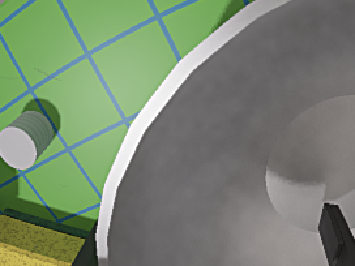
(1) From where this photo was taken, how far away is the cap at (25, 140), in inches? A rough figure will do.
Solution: Its depth is about 6in.
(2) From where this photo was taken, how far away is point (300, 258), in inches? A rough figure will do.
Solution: Its depth is about 7in.
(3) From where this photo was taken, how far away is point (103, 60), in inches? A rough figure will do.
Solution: Its depth is about 6in.
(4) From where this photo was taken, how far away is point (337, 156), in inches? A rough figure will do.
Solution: Its depth is about 6in.
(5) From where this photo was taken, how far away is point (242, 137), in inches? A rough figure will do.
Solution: Its depth is about 6in.
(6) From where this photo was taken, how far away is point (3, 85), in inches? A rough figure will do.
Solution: Its depth is about 6in.
